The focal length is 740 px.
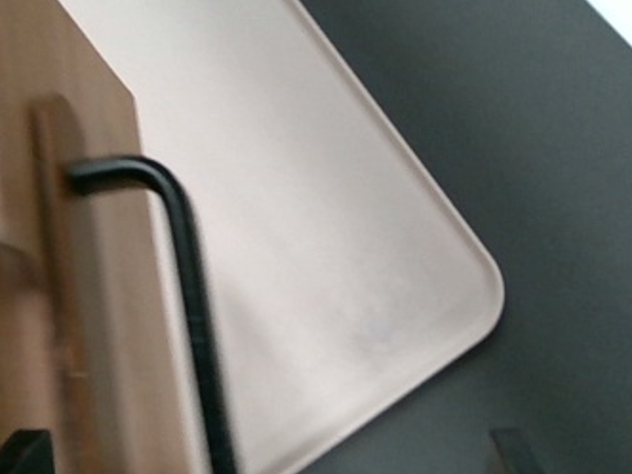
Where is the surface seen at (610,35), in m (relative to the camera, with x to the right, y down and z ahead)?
(0.189, -0.130, 0.465)

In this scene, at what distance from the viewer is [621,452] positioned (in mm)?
428

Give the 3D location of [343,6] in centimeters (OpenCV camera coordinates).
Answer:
(1.8, -15.4, 48.0)

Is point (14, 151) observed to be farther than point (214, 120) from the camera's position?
No

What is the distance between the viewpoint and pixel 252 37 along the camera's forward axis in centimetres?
48.0

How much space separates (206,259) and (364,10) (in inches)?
7.62

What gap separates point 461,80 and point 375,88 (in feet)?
0.18

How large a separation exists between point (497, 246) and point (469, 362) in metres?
0.07

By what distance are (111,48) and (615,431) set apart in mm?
396

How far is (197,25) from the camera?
1.585ft

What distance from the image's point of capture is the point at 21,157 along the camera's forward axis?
0.545 feet

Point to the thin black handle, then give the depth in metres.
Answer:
(195,343), 0.192 metres

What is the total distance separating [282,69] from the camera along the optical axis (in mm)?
475

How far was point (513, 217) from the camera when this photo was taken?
1.483 ft

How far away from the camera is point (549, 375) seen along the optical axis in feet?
1.43

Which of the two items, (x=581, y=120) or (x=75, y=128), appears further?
(x=581, y=120)

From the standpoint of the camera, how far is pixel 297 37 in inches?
18.81

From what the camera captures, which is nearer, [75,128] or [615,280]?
[75,128]
